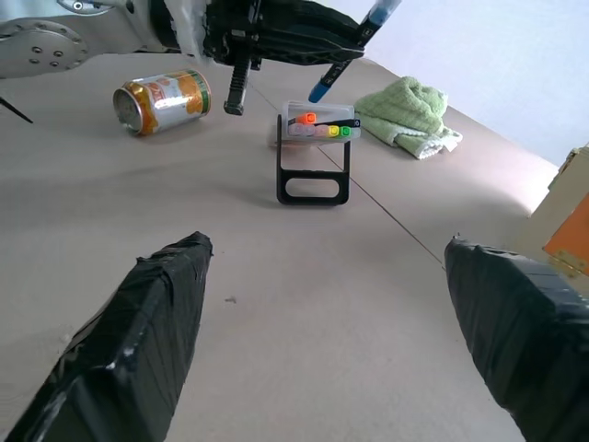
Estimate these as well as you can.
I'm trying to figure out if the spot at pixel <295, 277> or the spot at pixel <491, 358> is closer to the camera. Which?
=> the spot at pixel <491, 358>
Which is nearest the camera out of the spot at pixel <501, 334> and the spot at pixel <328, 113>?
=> the spot at pixel <501, 334>
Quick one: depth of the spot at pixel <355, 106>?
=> 534 millimeters
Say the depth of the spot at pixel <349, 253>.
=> 323 millimeters
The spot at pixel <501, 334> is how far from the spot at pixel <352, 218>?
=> 293 millimeters
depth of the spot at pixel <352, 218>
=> 363 millimeters
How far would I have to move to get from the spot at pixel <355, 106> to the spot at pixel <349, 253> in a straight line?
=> 293 millimeters
